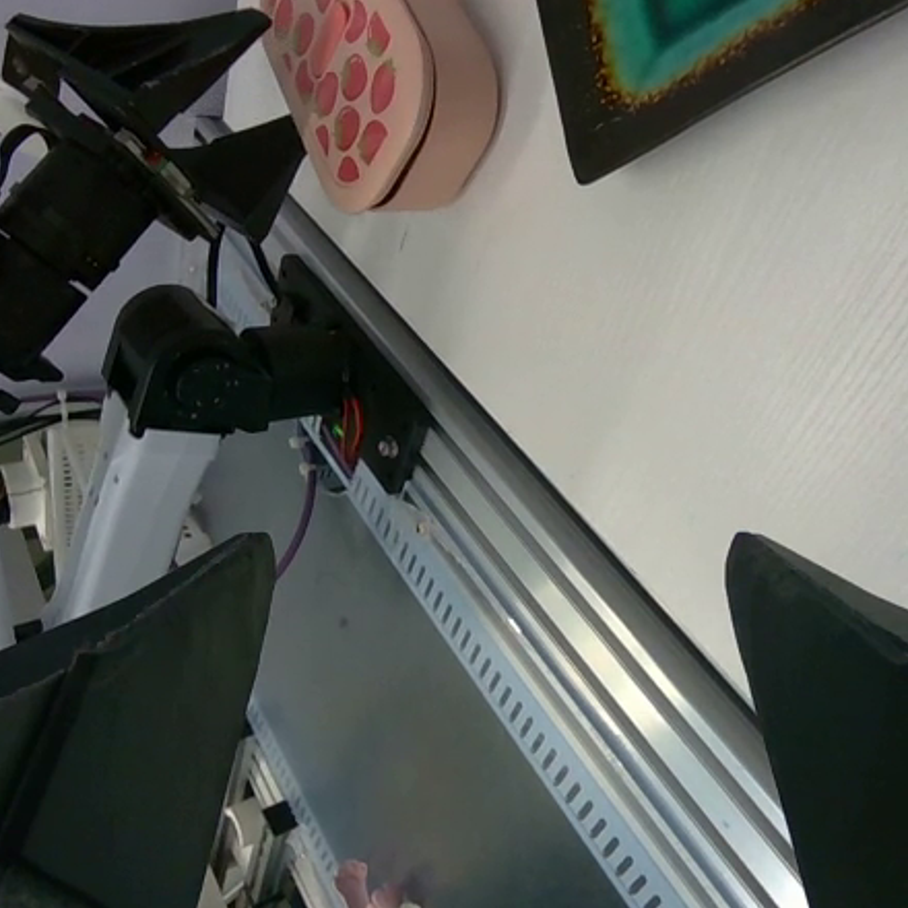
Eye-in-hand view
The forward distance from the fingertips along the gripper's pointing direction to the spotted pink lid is 33.4 cm.
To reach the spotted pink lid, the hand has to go left.
